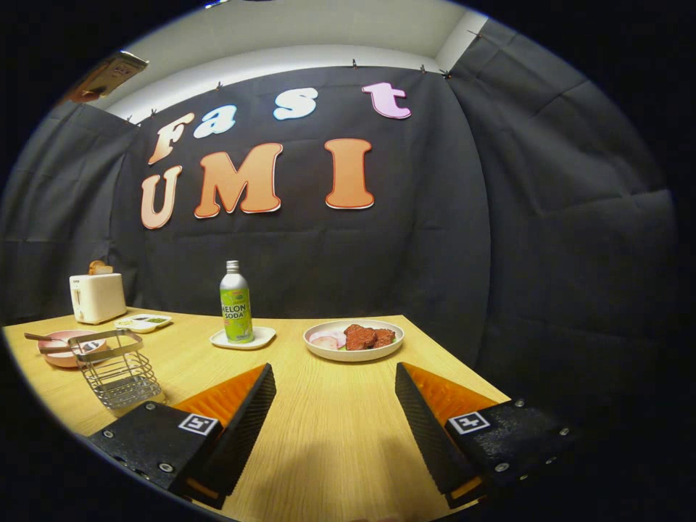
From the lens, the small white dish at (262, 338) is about 48 centimetres away.
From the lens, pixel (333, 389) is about 28 centimetres away.
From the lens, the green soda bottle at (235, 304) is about 44 centimetres away.
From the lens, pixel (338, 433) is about 17 centimetres away.
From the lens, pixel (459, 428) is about 6 centimetres away.
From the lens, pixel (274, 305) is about 79 centimetres away.
